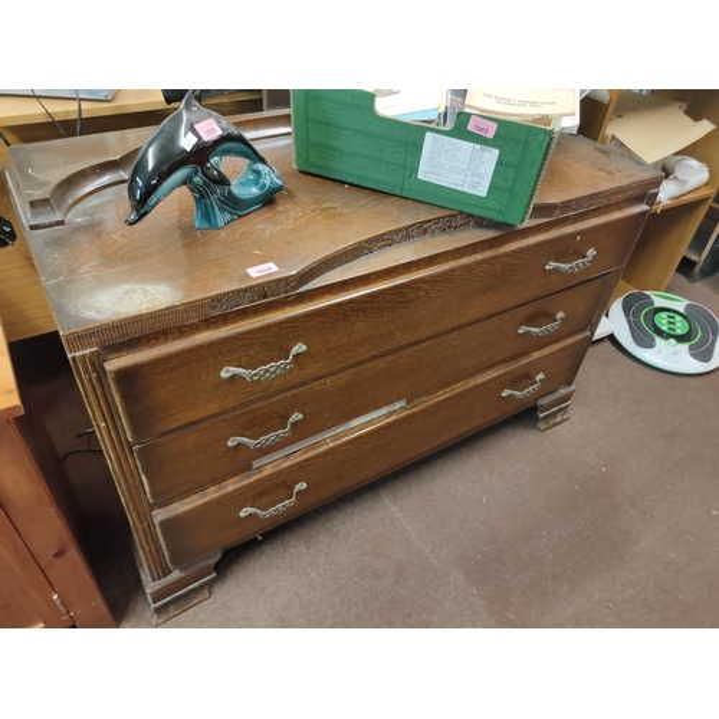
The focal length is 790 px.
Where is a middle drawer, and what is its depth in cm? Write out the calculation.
Position in the image: (358, 393)
Edge pixels: (143, 475), (613, 281)
Apparent size = √((613 - 143)² + (475 - 281)²) = 508 px
True size ≈ 92.2 cm
Depth = focal length × true size / apparent size = 790 × 92.2 / 508 = 143.4 cm
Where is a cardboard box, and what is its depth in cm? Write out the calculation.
Position in the image: (424, 153)
Edge pixels: (295, 130), (539, 176)
Apparent size = √((539 - 295)² + (176 - 130)²) = 248 px
True size ≈ 42.0 cm
Depth = focal length × true size / apparent size = 790 × 42.0 / 248 = 133.8 cm
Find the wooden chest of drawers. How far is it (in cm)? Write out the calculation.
Position in the image: (311, 335)
Edge pixels: (81, 376), (621, 266)
Apparent size = √((621 - 81)² + (376 - 266)²) = 551 px
True size ≈ 94.8 cm
Depth = focal length × true size / apparent size = 790 × 94.8 / 551 = 135.9 cm
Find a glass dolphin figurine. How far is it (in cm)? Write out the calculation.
Position in the image: (199, 167)
Edge pixels: (137, 157), (284, 183)
Apparent size = √((284 - 137)² + (183 - 157)²) = 149 px
True size ≈ 22.8 cm
Depth = focal length × true size / apparent size = 790 × 22.8 / 149 = 120.9 cm
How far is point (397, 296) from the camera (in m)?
1.350
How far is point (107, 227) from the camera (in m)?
1.266
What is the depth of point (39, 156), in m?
1.406
